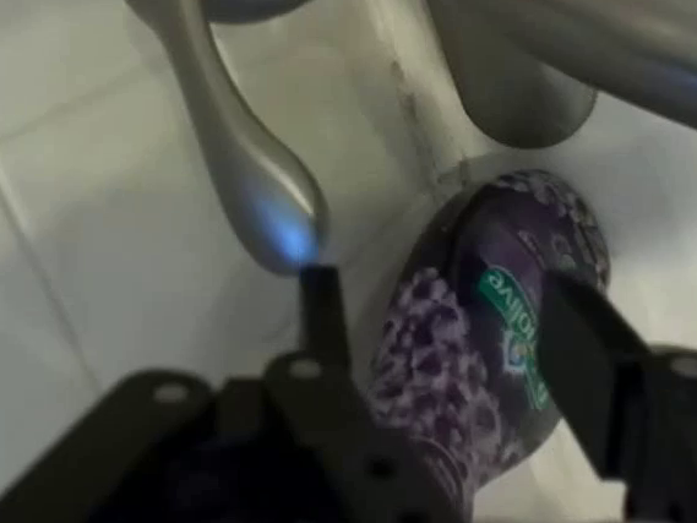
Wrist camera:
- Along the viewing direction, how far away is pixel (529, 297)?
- Pixel (529, 297) sits about 35.4 cm away.
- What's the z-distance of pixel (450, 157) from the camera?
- 43.4 cm, roughly.
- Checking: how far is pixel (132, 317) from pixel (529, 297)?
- Close to 15.6 cm.
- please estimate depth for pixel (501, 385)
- Roughly 32.6 cm.
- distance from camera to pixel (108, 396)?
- It's about 11.7 cm away.
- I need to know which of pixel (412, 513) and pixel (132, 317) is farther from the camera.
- Pixel (132, 317), by depth.
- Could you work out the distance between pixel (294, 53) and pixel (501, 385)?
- Roughly 15.4 cm in a straight line.
